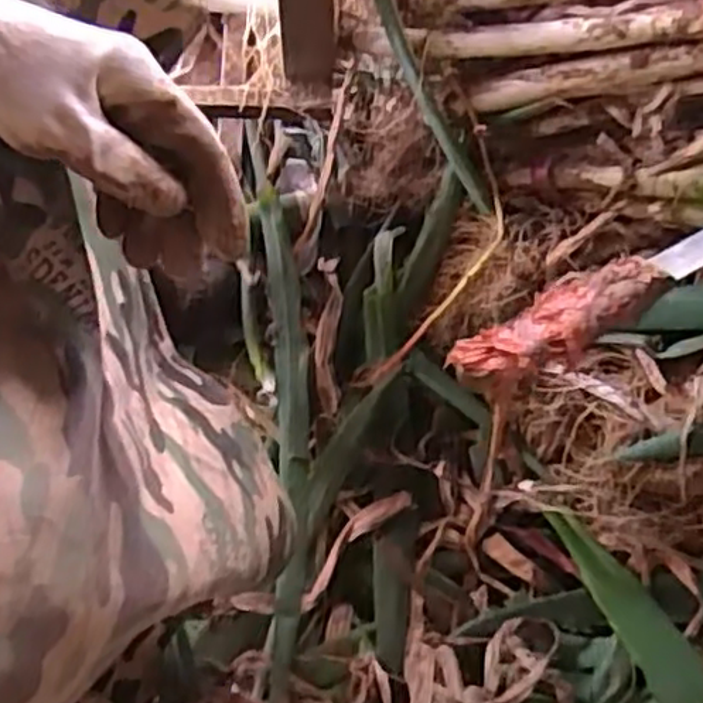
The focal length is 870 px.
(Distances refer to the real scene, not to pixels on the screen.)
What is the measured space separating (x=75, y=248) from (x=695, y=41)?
415mm

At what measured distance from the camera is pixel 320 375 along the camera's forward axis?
28.59 inches

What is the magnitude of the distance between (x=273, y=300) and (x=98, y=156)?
0.423m

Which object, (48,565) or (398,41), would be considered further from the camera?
(398,41)

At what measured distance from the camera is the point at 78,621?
350mm

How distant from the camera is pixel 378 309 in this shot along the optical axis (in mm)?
738

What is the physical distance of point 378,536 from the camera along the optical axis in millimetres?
685

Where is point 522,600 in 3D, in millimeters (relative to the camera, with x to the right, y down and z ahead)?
(124, 177, 650)

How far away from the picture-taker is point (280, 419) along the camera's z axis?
28.34 inches

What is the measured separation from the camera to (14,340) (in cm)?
37.0

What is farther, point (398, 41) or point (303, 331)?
point (303, 331)

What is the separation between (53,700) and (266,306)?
18.10 inches

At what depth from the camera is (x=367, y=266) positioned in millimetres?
744

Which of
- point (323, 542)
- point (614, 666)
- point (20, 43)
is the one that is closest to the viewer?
point (20, 43)

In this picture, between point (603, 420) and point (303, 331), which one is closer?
point (603, 420)

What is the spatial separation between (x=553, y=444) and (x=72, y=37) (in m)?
0.464

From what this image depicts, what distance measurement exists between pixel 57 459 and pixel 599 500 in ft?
1.378

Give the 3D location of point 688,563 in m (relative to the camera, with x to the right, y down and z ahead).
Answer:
(0.233, 0.143, 0.618)

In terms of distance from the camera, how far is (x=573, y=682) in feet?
2.022

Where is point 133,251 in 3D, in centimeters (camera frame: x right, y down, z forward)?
(-9.9, -4.7, 38.9)

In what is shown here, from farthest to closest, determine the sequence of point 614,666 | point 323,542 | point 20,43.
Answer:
point 323,542
point 614,666
point 20,43

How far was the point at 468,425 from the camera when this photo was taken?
0.742m

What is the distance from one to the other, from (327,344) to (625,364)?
0.789 feet
